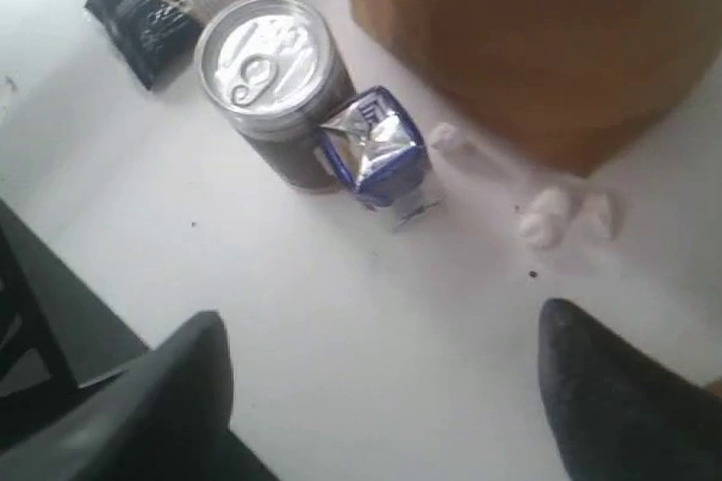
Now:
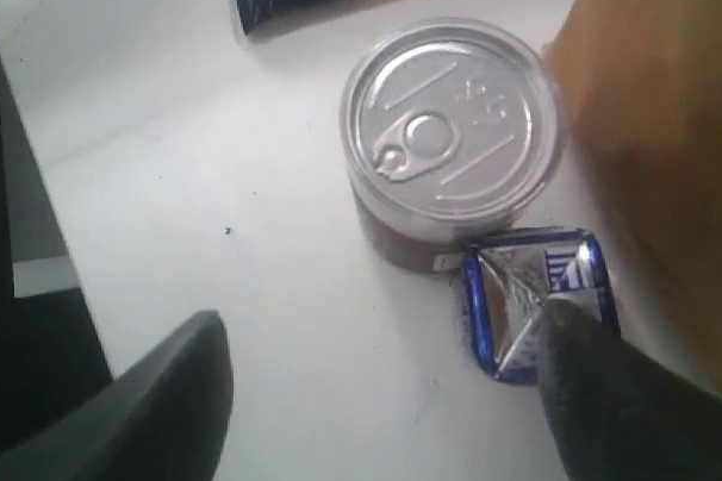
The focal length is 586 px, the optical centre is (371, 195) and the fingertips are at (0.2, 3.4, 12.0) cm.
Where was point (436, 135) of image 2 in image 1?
[261, 68]
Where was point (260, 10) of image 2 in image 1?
[151, 68]
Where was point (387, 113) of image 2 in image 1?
[227, 70]
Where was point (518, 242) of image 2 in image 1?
[341, 110]
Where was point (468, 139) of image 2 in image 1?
[281, 60]
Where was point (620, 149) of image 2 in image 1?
[389, 33]
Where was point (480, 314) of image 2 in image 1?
[341, 165]
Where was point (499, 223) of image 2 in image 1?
[324, 101]
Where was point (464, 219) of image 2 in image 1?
[299, 104]
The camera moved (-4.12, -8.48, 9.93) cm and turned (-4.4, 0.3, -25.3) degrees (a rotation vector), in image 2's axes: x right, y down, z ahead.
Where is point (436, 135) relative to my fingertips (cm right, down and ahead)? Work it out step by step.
Same point in image 1: (261, 68)
Lens distortion: small
Corrected for the turn = (261, 68) rotated by (4.4, -0.3, 25.3) degrees = (332, -15)
Shift in y = -15 - 135 = -150 px
Pixels from centre = -15 - 195 = -210 px
Depth = (focal length × move down - pixels from centre × move ahead) / shift = (586 × (-8.48) - (-210) × 9.93) / (-150) = (-4969.28 - (-2085.3)) / (-150) = -2883.98 / (-150) = 19.2 cm
Right of the camera = (x - centre x) × depth / focal length = (436 - 371) × 19.2 / 586 = 2.1 cm
Down from the camera = (y - centre y) × depth / focal length = (135 - 195) × 19.2 / 586 = -2.0 cm
From the fingertips = (right, down, depth) - fingertips = (2.1, -2.0, 19.2) - (0.2, 3.4, 12.0) = (1.9, -5.4, 7.2) cm
Would closing now pinch that exact spot? no
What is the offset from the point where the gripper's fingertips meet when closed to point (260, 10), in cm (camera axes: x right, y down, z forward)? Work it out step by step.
Same point in image 1: (151, 68)
Lens distortion: small
Corrected for the turn = (151, 68) rotated by (4.4, -0.3, 25.3) degrees = (229, -64)
Shift in y = -64 - 10 = -74 px
Pixels from centre = -64 - 195 = -259 px
Depth = (focal length × move down - pixels from centre × move ahead) / shift = (586 × (-8.48) - (-259) × 9.93) / (-74) = (-4969.28 - (-2571.87)) / (-74) = -2397.41 / (-74) = 32.4 cm
Right of the camera = (x - centre x) × depth / focal length = (260 - 371) × 32.4 / 586 = -6.1 cm
Down from the camera = (y - centre y) × depth / focal length = (10 - 195) × 32.4 / 586 = -10.2 cm
From the fingertips = (right, down, depth) - fingertips = (-6.1, -10.2, 32.4) - (0.2, 3.4, 12.0) = (-6.3, -13.6, 20.4) cm
Would closing now pinch that exact spot? no
